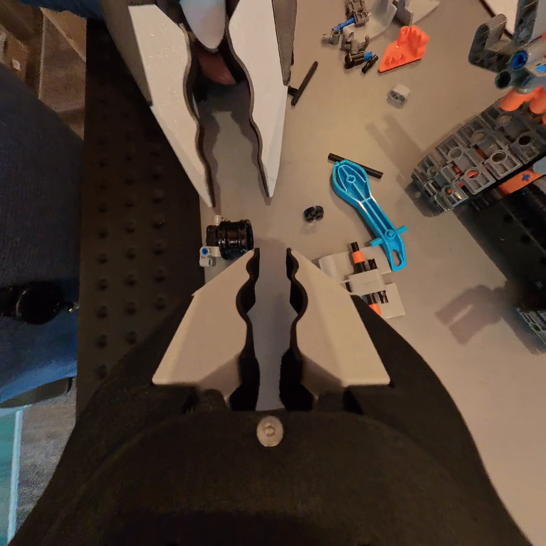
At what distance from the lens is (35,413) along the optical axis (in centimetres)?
130.9

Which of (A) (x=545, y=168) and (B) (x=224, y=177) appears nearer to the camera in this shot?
(A) (x=545, y=168)

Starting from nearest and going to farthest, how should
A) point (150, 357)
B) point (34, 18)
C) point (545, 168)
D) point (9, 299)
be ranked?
1. point (150, 357)
2. point (545, 168)
3. point (9, 299)
4. point (34, 18)

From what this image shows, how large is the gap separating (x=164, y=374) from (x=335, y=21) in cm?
32.4

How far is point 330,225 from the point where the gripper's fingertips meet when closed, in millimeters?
63

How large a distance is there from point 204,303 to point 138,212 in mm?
139

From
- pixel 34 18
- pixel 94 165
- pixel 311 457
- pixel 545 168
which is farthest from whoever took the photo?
pixel 34 18

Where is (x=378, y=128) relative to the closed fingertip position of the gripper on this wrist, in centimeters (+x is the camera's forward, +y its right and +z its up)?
(4.5, 9.0, 10.9)

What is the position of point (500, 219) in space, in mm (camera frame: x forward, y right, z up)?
(147, 146, 34)

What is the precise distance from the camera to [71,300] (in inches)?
7.51

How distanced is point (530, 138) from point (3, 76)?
1.140ft

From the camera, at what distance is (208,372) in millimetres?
65

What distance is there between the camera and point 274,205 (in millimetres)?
196

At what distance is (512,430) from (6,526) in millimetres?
2268

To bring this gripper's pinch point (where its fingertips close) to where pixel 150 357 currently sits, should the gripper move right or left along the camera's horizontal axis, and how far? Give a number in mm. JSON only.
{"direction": "left", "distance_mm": 37}

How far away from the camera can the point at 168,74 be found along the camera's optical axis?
12.7cm

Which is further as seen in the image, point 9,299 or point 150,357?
point 9,299

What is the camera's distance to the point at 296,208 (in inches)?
7.59

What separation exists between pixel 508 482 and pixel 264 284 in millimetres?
203

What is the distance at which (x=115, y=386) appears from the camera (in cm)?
6.2

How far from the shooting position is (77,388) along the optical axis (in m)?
0.166

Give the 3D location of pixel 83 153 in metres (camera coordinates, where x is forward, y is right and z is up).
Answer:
(0.200, -0.166, 0.105)

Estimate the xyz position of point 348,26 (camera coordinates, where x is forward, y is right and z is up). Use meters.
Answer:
(0.212, 0.070, 0.228)

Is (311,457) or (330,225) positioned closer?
(311,457)

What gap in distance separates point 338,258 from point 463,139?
10.3cm

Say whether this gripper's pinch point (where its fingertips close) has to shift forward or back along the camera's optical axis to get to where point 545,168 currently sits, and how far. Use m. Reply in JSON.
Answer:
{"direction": "back", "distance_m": 0.032}

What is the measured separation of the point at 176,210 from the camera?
0.596 ft
